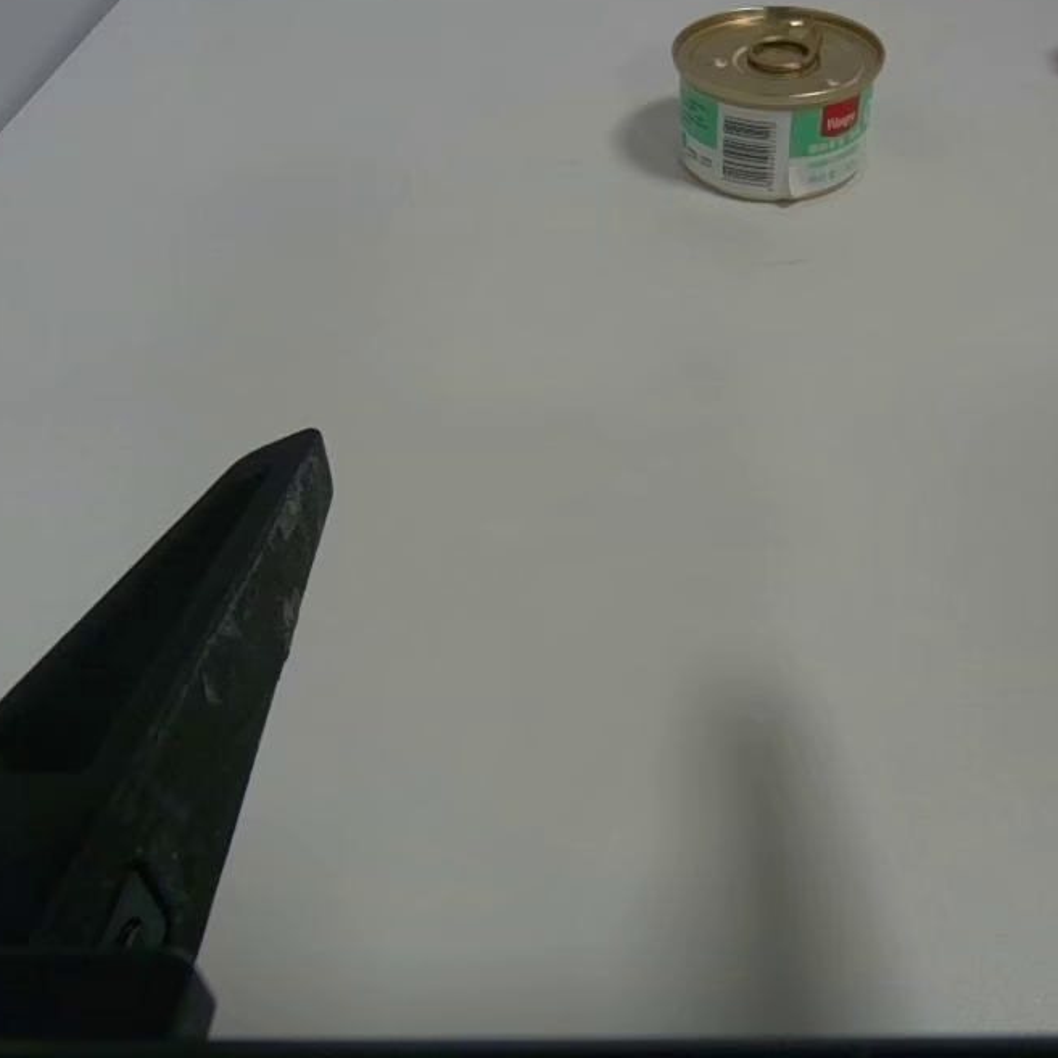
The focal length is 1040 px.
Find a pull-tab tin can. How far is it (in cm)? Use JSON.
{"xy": [776, 102], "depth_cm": 31.5}
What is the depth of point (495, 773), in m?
0.204
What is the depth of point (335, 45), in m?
0.448
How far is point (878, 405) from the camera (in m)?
0.272
